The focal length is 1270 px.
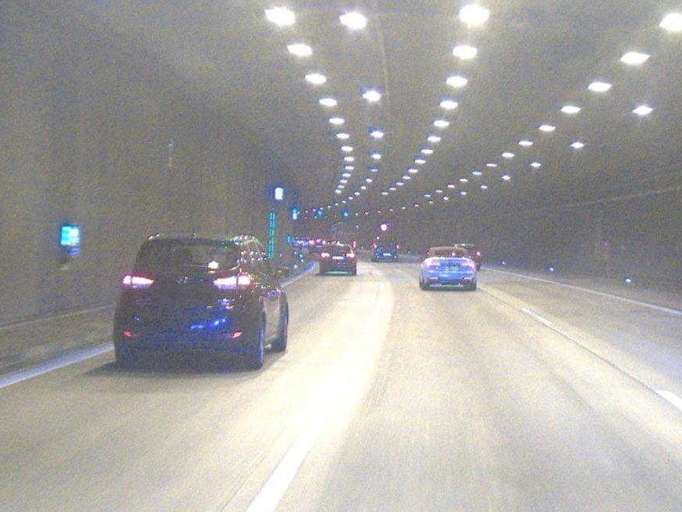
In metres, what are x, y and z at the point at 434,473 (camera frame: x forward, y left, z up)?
(8.57, -0.63, -1.40)

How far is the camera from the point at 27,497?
7963 millimetres

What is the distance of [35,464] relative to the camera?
30.4 feet

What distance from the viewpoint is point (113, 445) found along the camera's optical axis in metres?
10.0

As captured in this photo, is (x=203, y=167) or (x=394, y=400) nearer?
(x=394, y=400)

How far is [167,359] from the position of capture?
13821mm

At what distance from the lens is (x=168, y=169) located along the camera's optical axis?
3103 centimetres

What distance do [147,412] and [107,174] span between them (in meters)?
13.5

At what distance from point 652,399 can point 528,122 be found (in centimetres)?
2557

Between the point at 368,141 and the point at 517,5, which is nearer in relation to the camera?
the point at 517,5

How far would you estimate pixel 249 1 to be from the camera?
2057cm

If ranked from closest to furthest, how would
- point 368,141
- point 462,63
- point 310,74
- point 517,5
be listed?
1. point 517,5
2. point 462,63
3. point 310,74
4. point 368,141

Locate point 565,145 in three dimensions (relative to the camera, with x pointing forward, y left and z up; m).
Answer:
(45.22, -8.09, 3.79)

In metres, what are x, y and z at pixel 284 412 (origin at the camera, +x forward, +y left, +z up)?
(11.77, 0.51, -1.37)

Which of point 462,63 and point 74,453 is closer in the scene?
point 74,453

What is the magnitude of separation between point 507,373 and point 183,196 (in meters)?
19.3

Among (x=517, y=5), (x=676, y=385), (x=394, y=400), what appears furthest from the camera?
(x=517, y=5)

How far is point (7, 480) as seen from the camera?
858 cm

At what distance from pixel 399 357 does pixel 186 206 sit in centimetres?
1715

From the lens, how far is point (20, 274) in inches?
778

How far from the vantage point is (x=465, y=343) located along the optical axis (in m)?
19.6

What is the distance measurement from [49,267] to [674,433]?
43.9 feet

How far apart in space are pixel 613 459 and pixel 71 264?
15.2m
